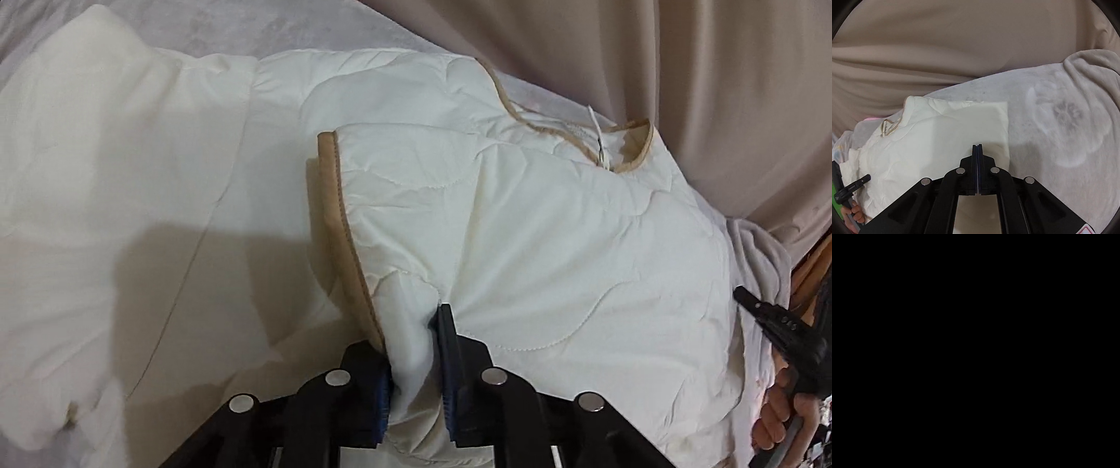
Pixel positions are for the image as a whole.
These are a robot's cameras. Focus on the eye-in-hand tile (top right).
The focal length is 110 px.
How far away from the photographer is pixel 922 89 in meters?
0.277

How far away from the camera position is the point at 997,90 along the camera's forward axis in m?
0.223

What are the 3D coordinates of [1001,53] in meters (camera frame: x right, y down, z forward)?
(0.057, -0.151, 0.214)

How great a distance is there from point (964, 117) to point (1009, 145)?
8.8 centimetres

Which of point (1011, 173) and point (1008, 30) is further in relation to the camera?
point (1008, 30)

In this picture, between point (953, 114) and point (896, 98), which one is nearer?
point (953, 114)

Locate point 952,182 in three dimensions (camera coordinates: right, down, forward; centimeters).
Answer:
(-1.6, 4.2, 6.5)

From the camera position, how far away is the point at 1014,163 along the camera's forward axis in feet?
0.469

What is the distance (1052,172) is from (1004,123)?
0.354ft

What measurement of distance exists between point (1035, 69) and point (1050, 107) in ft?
0.400

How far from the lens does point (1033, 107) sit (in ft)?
0.592

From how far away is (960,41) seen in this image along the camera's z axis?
18.1 cm

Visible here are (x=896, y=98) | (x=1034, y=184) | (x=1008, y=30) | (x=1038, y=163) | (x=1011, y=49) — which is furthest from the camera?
(x=896, y=98)

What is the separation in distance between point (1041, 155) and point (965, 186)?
0.120m

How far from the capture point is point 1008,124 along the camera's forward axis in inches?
6.99

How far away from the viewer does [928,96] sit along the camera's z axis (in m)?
0.273

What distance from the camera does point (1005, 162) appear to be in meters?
0.145
